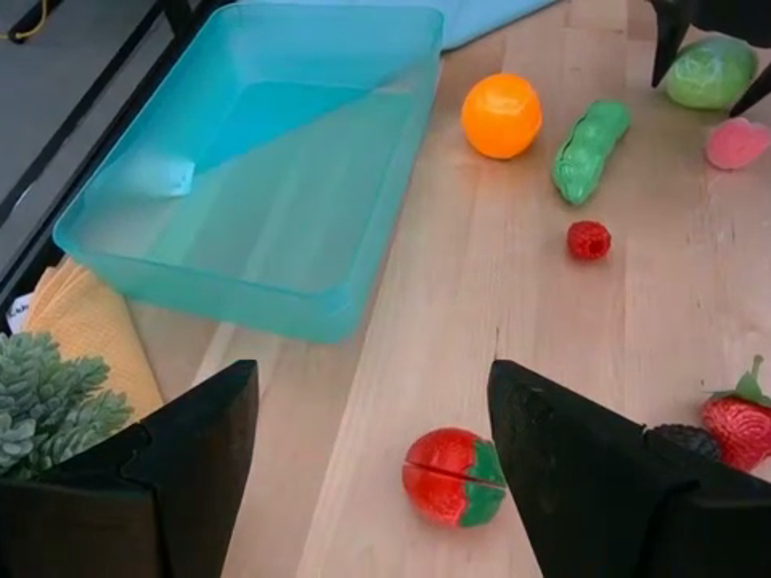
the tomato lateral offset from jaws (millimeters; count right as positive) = +44
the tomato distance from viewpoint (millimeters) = 225
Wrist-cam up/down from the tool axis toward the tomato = down
